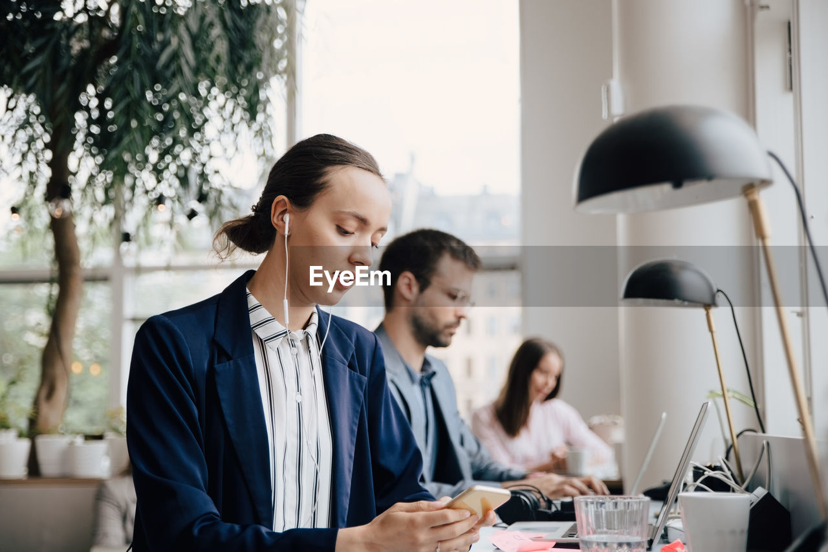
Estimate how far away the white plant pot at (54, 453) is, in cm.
402.7
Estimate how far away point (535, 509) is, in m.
1.97
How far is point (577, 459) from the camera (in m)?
2.96
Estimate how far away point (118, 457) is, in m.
4.01
